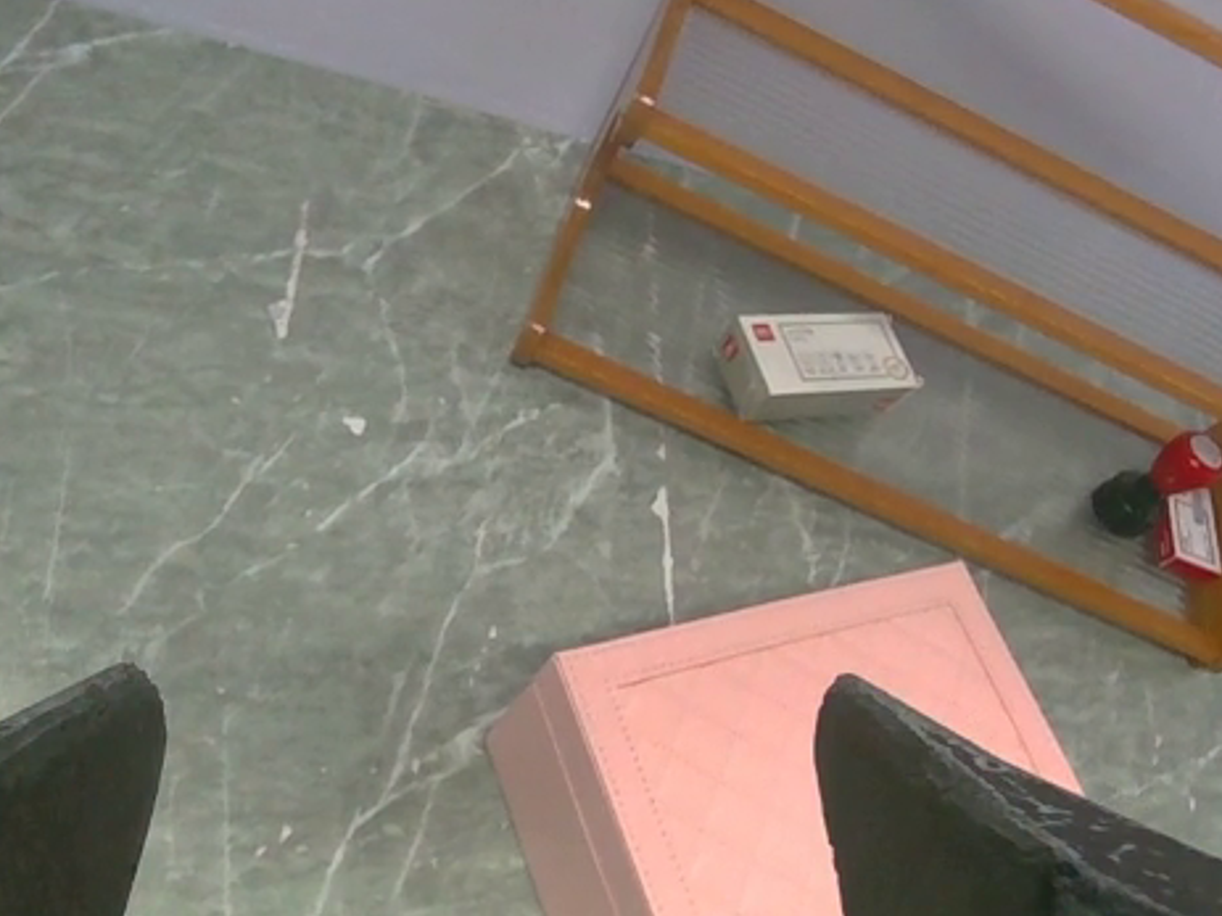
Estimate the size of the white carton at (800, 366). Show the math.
Physical size ≈ 11.9 cm
Endpoints: (721, 369), (909, 364)
Size in the image = √((909 − 721)² + (369 − 364)²) = 188 px
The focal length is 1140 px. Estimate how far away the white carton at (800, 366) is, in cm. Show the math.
Distance = focal length × physical size / size in the image = 1140 × 11.9 / 188 = 72.2 cm
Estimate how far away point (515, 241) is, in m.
0.714
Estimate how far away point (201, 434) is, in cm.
58.1
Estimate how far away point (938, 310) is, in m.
0.787
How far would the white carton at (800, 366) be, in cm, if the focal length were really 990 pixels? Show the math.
Distance = focal length × physical size / size in the image = 990 × 11.9 / 188 = 62.7 cm
